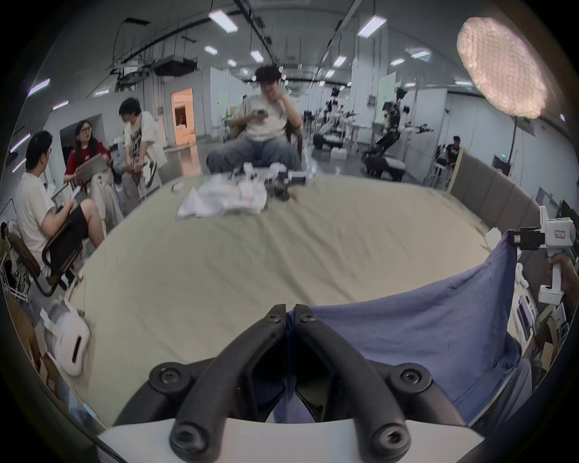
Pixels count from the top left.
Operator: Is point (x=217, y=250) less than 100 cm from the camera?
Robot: yes
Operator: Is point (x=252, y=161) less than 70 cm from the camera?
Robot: no
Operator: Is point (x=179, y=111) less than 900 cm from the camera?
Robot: yes
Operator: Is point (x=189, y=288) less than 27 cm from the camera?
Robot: no
